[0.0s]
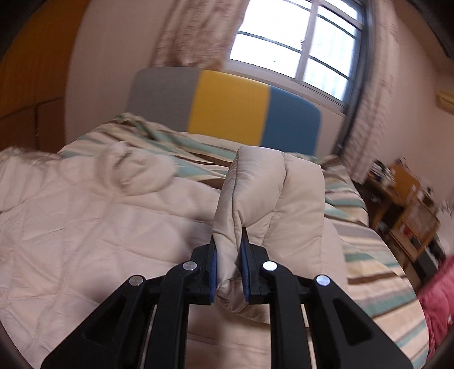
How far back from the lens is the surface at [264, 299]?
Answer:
approximately 6.1 cm
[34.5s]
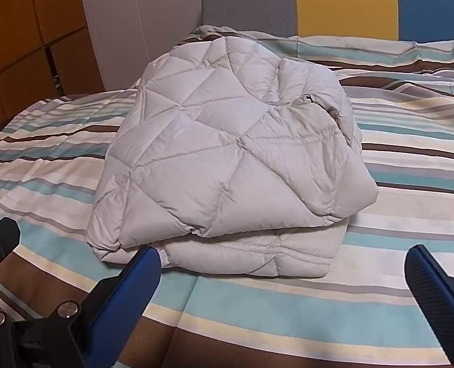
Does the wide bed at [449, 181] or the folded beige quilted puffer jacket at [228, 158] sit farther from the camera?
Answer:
the wide bed
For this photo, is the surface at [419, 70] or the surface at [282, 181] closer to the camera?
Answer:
the surface at [282, 181]
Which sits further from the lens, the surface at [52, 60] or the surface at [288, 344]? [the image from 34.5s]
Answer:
the surface at [52, 60]
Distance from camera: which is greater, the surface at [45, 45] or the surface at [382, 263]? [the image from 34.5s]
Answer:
the surface at [45, 45]
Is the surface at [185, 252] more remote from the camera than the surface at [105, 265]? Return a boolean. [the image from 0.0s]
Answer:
true
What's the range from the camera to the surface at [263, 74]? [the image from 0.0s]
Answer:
approximately 103.1 cm
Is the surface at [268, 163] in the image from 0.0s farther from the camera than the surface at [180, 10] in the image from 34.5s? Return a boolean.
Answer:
false
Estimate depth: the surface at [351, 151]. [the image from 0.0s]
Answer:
approximately 104.0 cm
